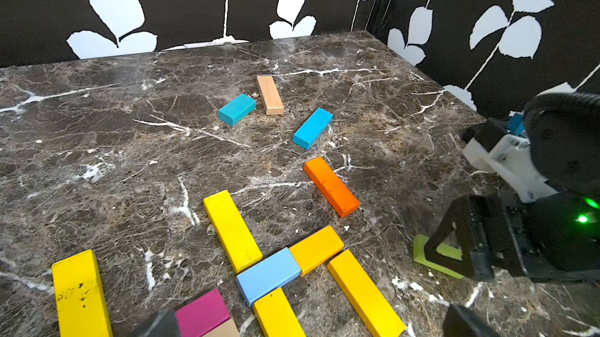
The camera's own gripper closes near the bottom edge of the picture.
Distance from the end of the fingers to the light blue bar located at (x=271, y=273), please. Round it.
20 cm
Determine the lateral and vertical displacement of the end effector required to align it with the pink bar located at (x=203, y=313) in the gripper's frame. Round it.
9 cm left, 13 cm down
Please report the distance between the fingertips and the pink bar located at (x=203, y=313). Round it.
19 cm
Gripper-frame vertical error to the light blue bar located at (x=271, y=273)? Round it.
13 cm down
